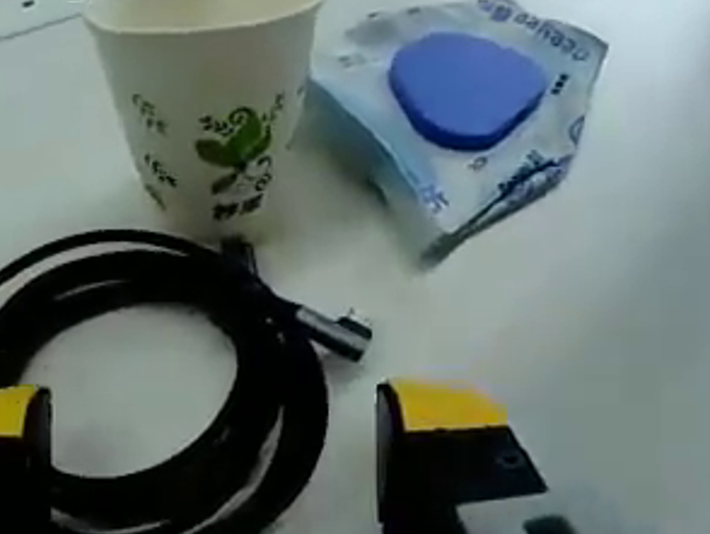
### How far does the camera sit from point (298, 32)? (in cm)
I'd say 12.4 cm.

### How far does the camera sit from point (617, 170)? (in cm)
I'd say 25.0 cm.

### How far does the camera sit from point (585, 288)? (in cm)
I'd say 19.9 cm.

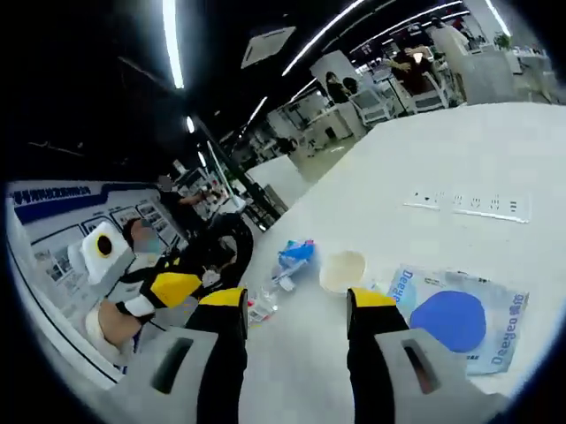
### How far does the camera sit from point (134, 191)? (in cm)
I'd say 322.7 cm.

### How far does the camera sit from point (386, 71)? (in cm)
I'd say 229.5 cm.

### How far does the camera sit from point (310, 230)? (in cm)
I'd say 53.0 cm.

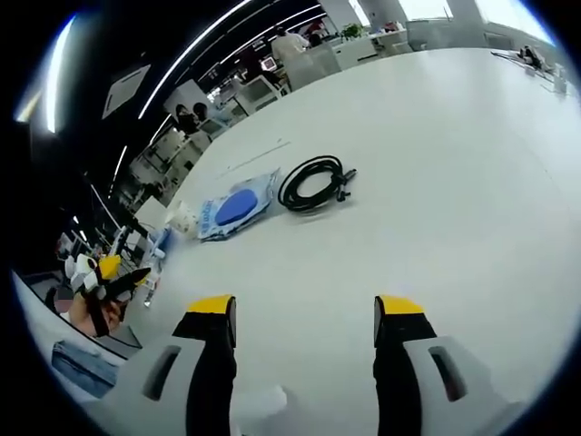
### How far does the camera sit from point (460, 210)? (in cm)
I'd say 15.3 cm.

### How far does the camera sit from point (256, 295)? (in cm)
I'd say 22.4 cm.

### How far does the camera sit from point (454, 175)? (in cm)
I'd say 17.8 cm.

